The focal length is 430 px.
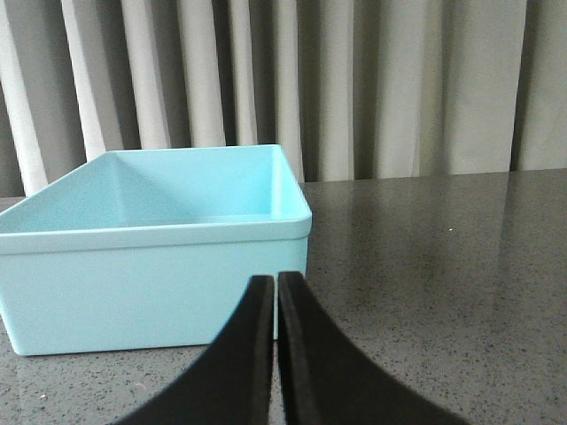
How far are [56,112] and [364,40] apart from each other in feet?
1.740

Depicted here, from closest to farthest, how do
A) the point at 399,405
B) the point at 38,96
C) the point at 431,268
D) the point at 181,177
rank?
the point at 399,405
the point at 431,268
the point at 181,177
the point at 38,96

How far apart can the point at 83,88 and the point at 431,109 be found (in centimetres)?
58.9

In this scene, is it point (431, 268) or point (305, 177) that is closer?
point (431, 268)

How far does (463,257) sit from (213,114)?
1.487 ft

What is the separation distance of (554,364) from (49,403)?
0.338m

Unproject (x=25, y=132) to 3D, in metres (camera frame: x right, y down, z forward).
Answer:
(-0.417, -0.098, 0.707)

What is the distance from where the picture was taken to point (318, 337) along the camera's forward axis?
8.1 cm

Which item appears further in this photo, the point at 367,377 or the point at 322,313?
the point at 322,313

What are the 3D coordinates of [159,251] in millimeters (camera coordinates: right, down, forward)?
(-86, 40, 298)

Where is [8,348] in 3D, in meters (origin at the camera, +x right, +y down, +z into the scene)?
(-0.213, 0.120, 0.337)

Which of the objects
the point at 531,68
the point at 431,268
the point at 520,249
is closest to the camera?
the point at 431,268

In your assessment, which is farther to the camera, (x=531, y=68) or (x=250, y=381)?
(x=531, y=68)

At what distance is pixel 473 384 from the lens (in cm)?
28.5

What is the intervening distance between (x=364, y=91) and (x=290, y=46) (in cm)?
15.7

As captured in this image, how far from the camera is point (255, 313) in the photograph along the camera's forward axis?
3.61 inches

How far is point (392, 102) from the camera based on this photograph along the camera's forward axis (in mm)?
748

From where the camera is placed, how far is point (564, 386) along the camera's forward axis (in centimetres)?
28.1

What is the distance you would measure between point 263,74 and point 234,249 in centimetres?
49.8

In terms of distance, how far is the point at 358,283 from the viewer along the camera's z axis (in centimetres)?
42.0

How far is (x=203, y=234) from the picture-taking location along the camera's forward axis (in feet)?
0.972

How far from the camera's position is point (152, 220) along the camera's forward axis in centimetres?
60.9

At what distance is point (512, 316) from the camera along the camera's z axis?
0.360 meters
